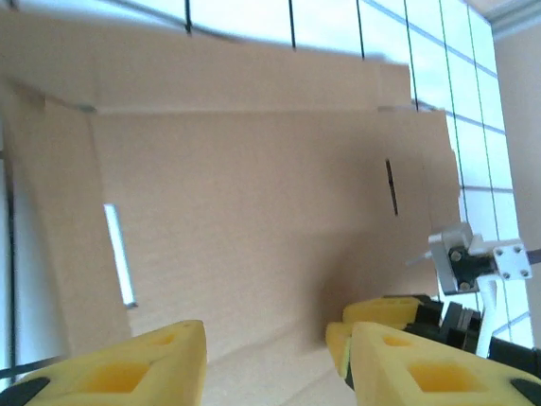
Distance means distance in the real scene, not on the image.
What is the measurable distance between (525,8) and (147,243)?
76.9 cm

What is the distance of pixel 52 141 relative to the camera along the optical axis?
0.631 ft

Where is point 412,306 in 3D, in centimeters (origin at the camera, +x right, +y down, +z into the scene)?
(10.8, 7.9, 28.3)

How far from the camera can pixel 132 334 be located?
20.6cm

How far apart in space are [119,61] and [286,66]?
0.139 m

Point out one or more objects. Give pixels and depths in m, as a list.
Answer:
- dark slit [392,186]: 0.388 m
- white bracket [511,261]: 0.207 m

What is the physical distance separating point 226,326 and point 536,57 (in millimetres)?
729

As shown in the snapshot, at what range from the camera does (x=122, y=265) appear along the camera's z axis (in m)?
0.207

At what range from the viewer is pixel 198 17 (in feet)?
0.850

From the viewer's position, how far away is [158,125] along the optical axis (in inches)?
9.09

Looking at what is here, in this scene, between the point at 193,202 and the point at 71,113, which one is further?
the point at 193,202

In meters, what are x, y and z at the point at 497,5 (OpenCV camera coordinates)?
(0.411, -0.357, 0.666)

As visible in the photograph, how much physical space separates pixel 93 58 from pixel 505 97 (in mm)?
722

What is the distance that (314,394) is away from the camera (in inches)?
11.17

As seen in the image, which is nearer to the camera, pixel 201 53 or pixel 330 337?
pixel 201 53

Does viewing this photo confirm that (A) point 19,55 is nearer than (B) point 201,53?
Yes

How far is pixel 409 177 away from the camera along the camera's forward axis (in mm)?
411

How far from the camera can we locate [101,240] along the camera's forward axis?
7.94 inches
